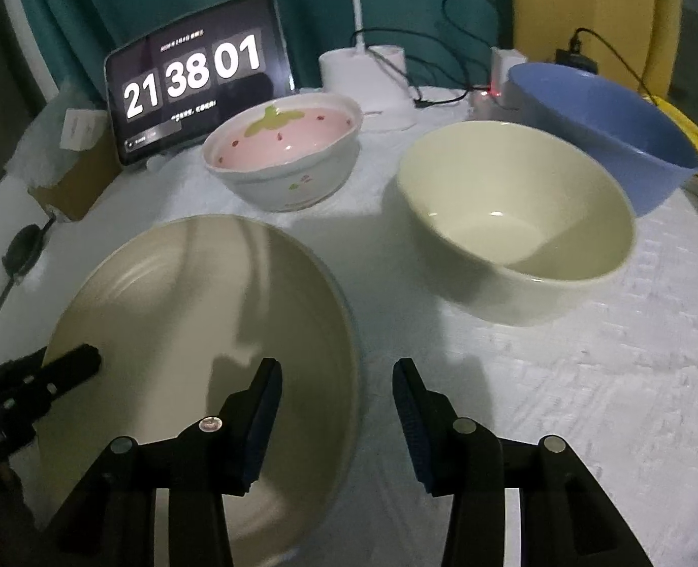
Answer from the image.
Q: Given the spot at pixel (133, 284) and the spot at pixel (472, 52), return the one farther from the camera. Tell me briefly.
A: The spot at pixel (472, 52) is farther.
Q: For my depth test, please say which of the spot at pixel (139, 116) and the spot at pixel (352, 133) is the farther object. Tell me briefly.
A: The spot at pixel (139, 116), by depth.
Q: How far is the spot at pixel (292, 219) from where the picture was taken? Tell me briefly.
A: Looks like 21.9 cm.
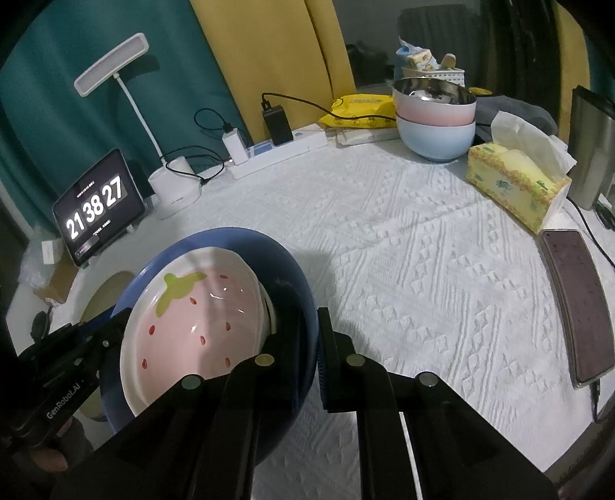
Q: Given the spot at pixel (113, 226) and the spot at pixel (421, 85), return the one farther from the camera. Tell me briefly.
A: The spot at pixel (113, 226) is farther.
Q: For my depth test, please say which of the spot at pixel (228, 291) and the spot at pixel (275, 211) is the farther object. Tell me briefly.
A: The spot at pixel (275, 211), by depth.
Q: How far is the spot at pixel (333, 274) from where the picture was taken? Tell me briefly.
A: Looks like 21.4 cm.
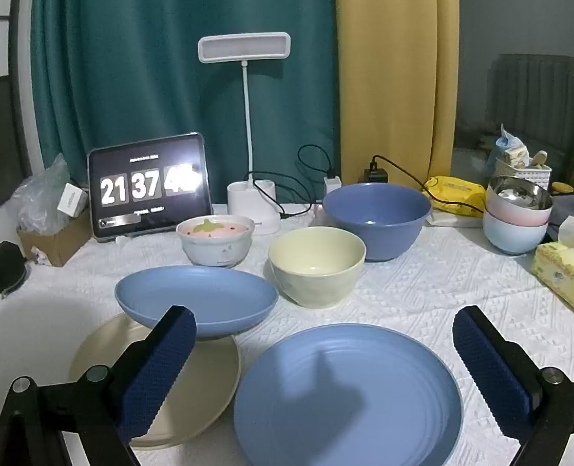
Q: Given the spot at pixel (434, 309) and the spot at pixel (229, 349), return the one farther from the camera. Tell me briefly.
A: The spot at pixel (434, 309) is farther.
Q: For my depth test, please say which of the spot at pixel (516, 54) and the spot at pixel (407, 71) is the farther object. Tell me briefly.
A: The spot at pixel (516, 54), by depth.
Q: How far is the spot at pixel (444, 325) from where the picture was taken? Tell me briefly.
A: Looks like 32.7 cm.
